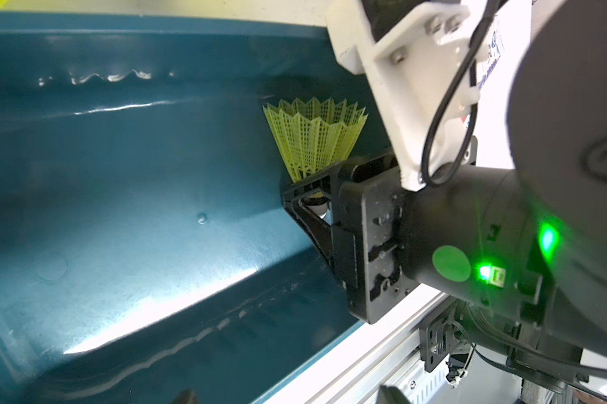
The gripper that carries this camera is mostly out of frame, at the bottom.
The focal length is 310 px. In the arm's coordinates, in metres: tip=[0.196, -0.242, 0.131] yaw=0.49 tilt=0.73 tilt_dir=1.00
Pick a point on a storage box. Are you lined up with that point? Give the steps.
Storage box: at (96, 45)
Spot straight below the gripper: (173, 296)
Offset right in the image ~ -0.037 m
Offset up in the image ~ 0.107 m
Image right, in the arm's axes = (cos(yaw), sin(yaw)) = (cos(0.49), sin(0.49)) = (0.882, 0.471)
Image up, in the arm's axes = (-sin(yaw), cos(yaw)) = (-0.471, 0.882)
Move = offset right * image right + offset up * image up = -0.037 * (0.882, 0.471) + 0.107 * (-0.471, 0.882) = (-0.083, 0.077) m
Target = tip + move = (0.196, -0.242) + (-0.083, 0.077) = (0.113, -0.165) m
Length of the move = sqrt((-0.083)**2 + 0.077**2) = 0.113 m
Lined up (within 0.02 m)? 0.113 >= 0.02, so no
